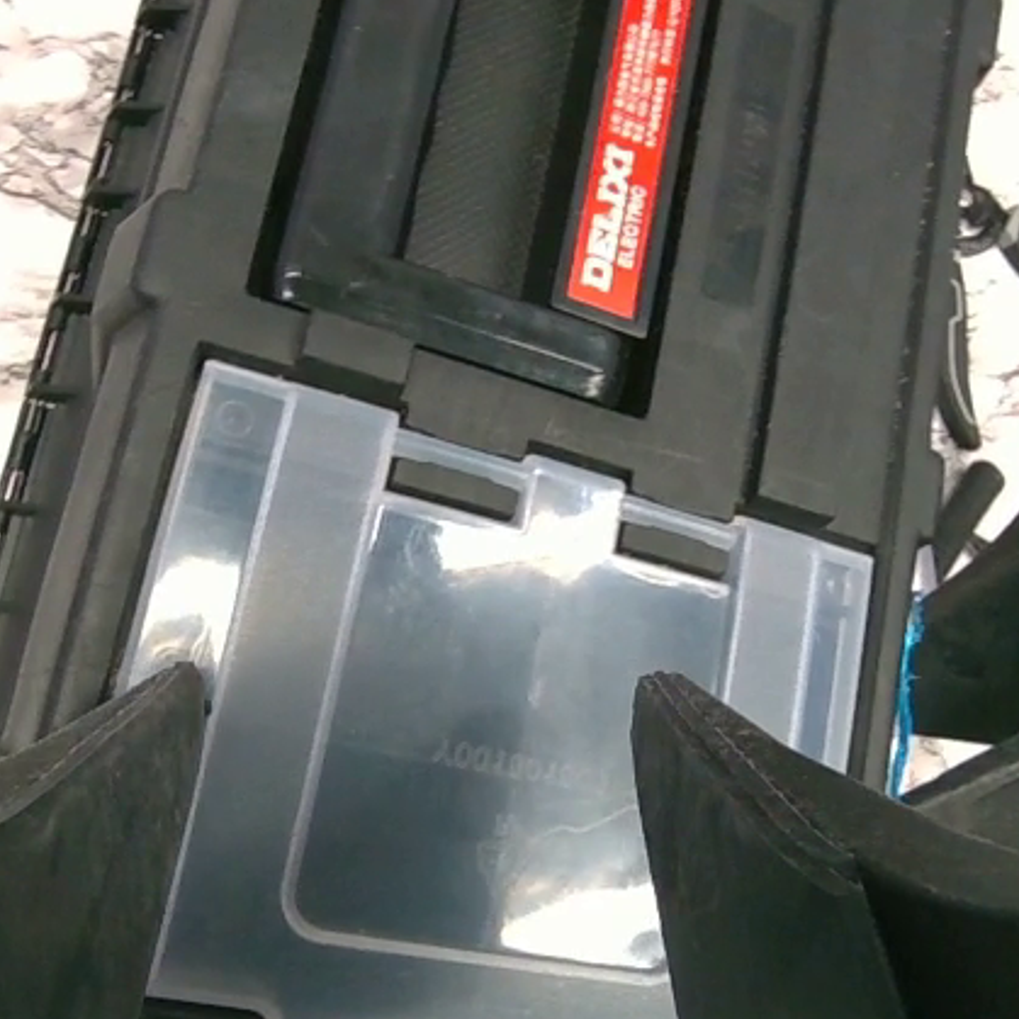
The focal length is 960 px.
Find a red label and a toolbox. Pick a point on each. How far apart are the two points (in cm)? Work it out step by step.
Red label: pixel (599, 237), depth ≈ 19.4 cm
Toolbox: pixel (487, 375), depth ≈ 18.3 cm
Gap across the image ≈ 3.9 cm
Depth gap = 19.4 - 18.3 = 1.1 cm
Total distance = sqrt(gap across the image^2 + depth gap^2) = sqrt(3.9^2 + 1.1^2) = 4.1 cm
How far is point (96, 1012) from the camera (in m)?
0.11
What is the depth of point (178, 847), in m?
0.15
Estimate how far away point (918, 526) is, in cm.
20.8
